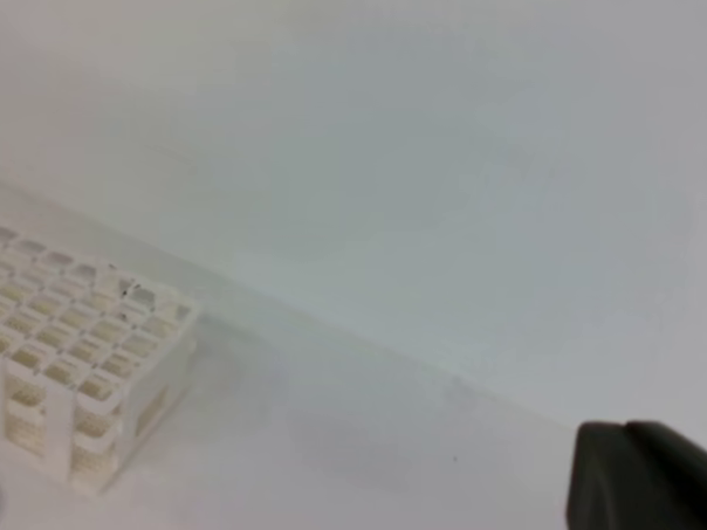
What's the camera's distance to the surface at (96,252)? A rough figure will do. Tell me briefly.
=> I'd say 48 centimetres.
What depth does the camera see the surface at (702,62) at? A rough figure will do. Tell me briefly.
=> Its depth is about 34 centimetres.
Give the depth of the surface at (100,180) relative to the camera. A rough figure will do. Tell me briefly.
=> Depth: 49 centimetres.
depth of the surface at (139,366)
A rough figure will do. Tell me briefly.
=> It's roughly 33 centimetres from the lens.
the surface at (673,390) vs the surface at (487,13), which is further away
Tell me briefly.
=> The surface at (673,390) is more distant.
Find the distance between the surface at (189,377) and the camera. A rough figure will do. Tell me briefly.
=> Around 40 centimetres.
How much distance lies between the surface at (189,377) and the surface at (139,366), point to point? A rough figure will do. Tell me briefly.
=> I'd say 7 centimetres.
